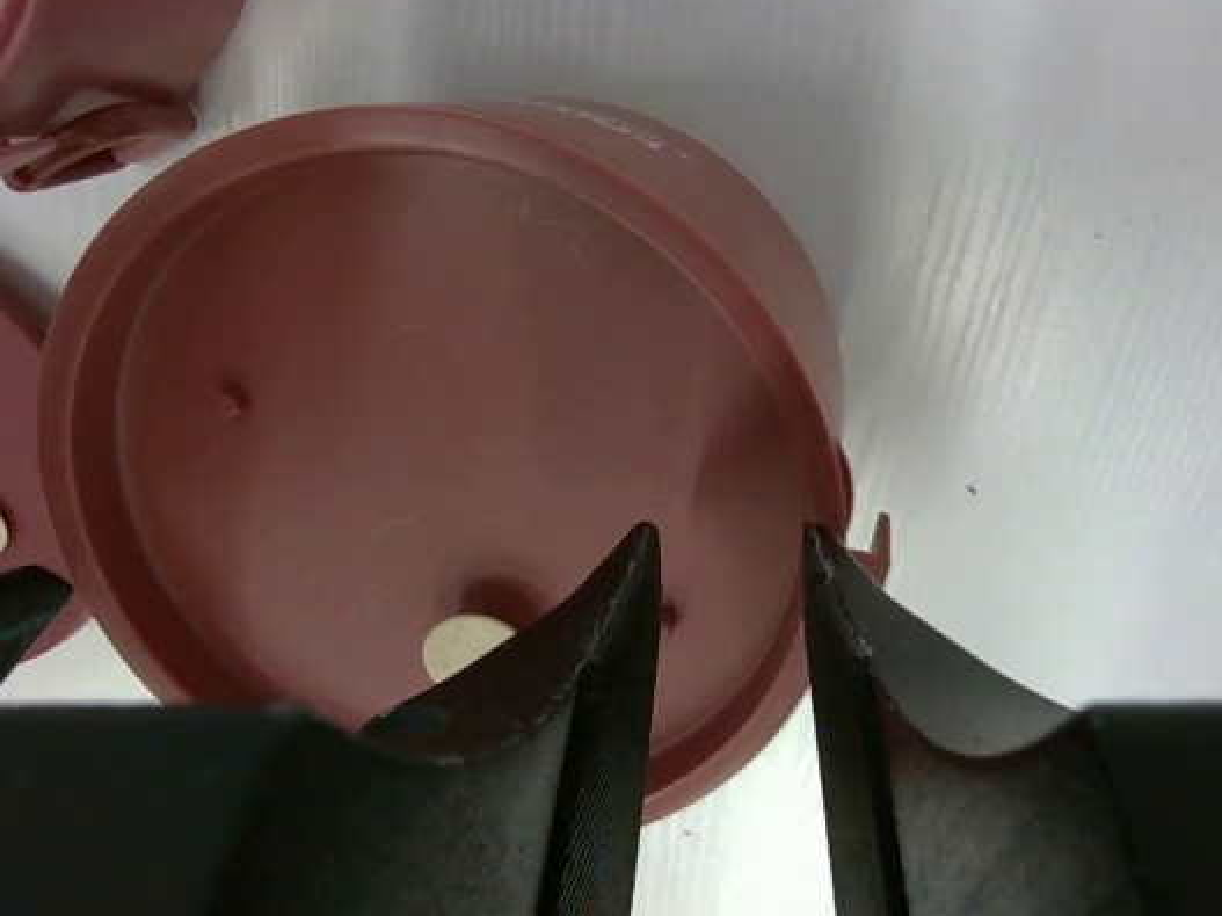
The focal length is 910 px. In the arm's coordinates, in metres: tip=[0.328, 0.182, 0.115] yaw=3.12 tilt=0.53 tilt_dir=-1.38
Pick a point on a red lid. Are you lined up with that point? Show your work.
Red lid: at (383, 360)
Where the gripper would land: (734, 518)
Error right in the picture ≈ -0.062 m
Error up in the picture ≈ 0.027 m
Picture right, in the arm's axes = (cos(yaw), sin(yaw)) = (cos(3.12), sin(3.12)) = (-1.000, 0.022)
Picture up, in the arm's axes = (-sin(yaw), cos(yaw)) = (-0.022, -1.000)
Move = error right · picture right + error up · picture up = -0.062 · (-1.000, 0.022) + 0.027 · (-0.022, -1.000) = (0.061, -0.028) m
Target = tip + move = (0.328, 0.182) + (0.061, -0.028) = (0.389, 0.154) m
Distance to move = √(0.061² + (-0.028)²) = 0.067 m
Lined up (within 0.02 m)? 0.067 ≥ 0.02, so no
